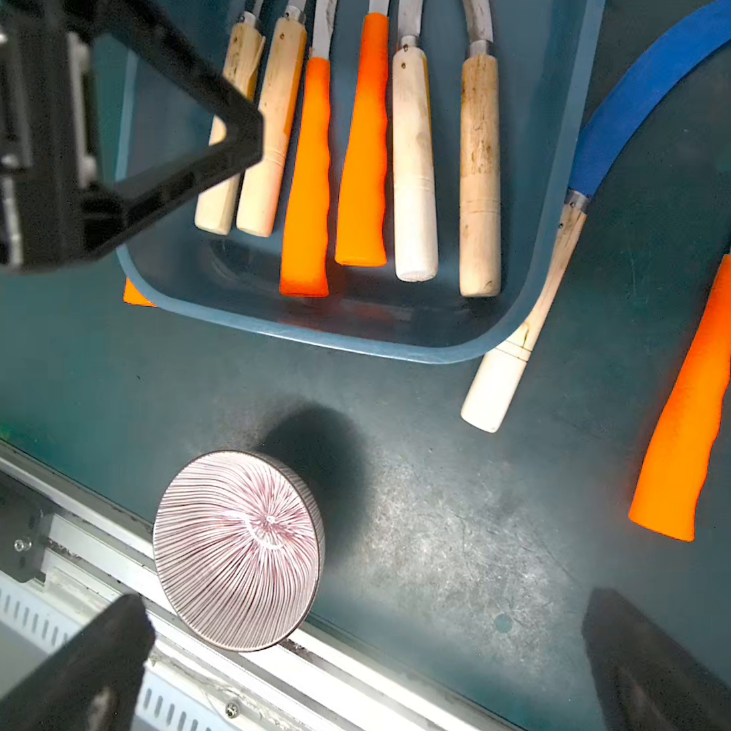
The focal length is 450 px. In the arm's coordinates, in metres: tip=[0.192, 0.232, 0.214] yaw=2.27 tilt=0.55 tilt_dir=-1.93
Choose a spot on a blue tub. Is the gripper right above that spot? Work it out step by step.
Blue tub: at (211, 278)
Where the gripper would land: (448, 455)
Gap right in the picture ≈ -0.159 m
Gap up in the picture ≈ 0.110 m
Picture right, in the arm's axes = (cos(yaw), sin(yaw)) = (cos(2.27), sin(2.27)) = (-0.644, 0.765)
Picture up, in the arm's axes = (-sin(yaw), cos(yaw)) = (-0.765, -0.644)
Move = gap right × picture right + gap up × picture up = -0.159 × (-0.644, 0.765) + 0.110 × (-0.765, -0.644) = (0.018, -0.192) m
New position = tip + move = (0.192, 0.232) + (0.018, -0.192) = (0.210, 0.040) m
Distance to move = √(0.018² + (-0.192)²) = 0.193 m
Lined up (within 0.02 m)? 0.193 ≥ 0.02, so no
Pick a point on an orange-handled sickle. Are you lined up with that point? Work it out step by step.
Orange-handled sickle: at (363, 197)
Where the gripper would land: (448, 455)
Gap right in the picture ≈ -0.051 m
Gap up in the picture ≈ 0.152 m
Picture right, in the arm's axes = (cos(yaw), sin(yaw)) = (cos(2.27), sin(2.27)) = (-0.644, 0.765)
Picture up, in the arm's axes = (-sin(yaw), cos(yaw)) = (-0.765, -0.644)
Move = gap right × picture right + gap up × picture up = -0.051 × (-0.644, 0.765) + 0.152 × (-0.765, -0.644) = (-0.083, -0.137) m
New position = tip + move = (0.192, 0.232) + (-0.083, -0.137) = (0.109, 0.095) m
Distance to move = √((-0.083)² + (-0.137)²) = 0.160 m
Lined up (within 0.02 m)? 0.160 ≥ 0.02, so no
